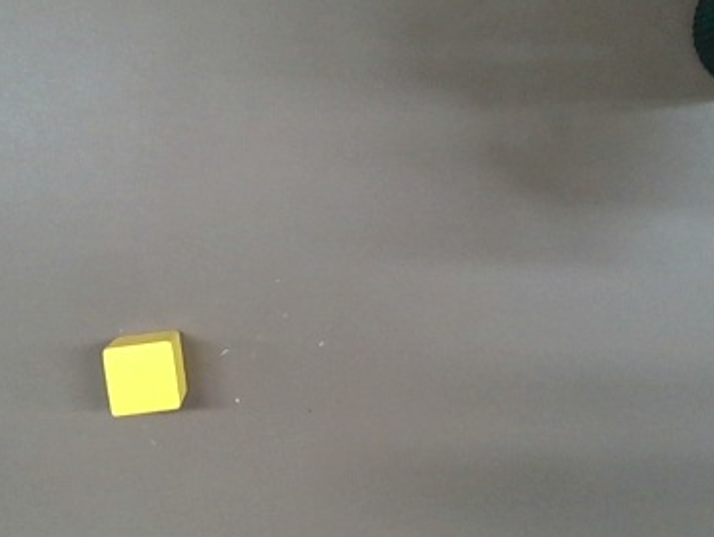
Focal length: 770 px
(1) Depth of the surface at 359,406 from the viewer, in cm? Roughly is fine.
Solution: 59
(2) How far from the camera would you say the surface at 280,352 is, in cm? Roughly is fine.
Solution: 58
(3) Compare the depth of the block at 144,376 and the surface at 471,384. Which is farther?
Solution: surface at 471,384
